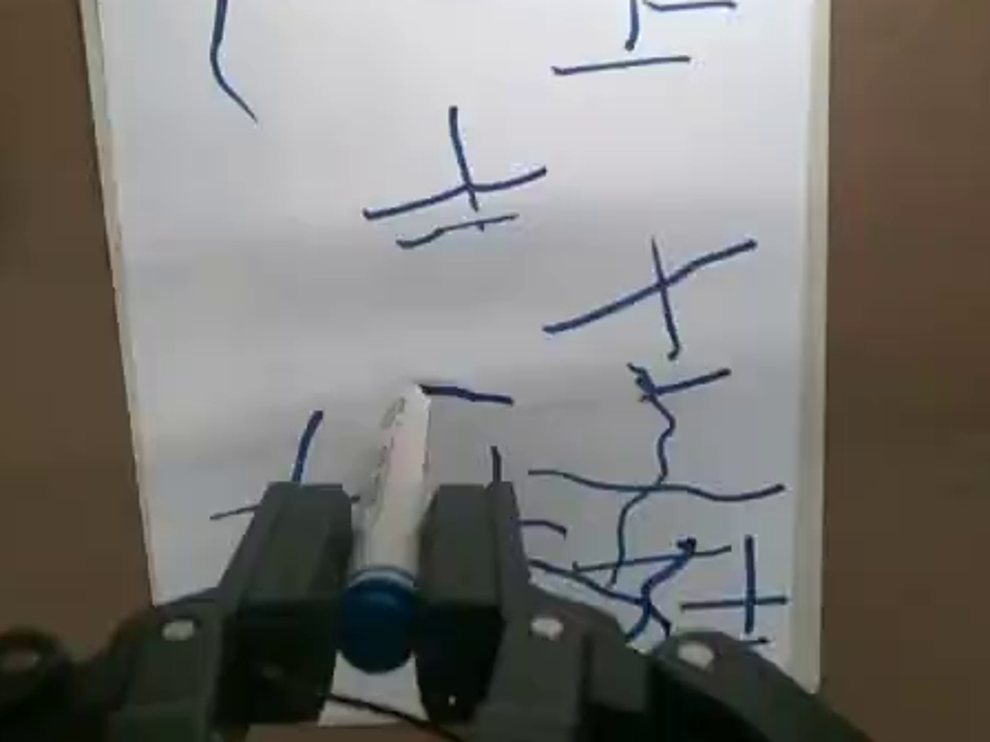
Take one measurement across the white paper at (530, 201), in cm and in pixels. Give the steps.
Actual size: about 22.0 cm
Edge pixels: (106, 199), (820, 204)
Size in pixels = sqrt((820 - 106)^2 + (204 - 199)^2) = 714 px
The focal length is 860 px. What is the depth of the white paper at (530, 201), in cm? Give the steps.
Distance = focal length * actual size / size in pixels = 860 * 22.0 / 714 = 26.5 cm
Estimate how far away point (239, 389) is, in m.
0.27
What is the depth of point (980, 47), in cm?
25.4
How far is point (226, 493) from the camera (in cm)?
27.9
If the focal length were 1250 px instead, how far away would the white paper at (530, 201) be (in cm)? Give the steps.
Distance = focal length * actual size / size in pixels = 1250 * 22.0 / 714 = 38.5 cm
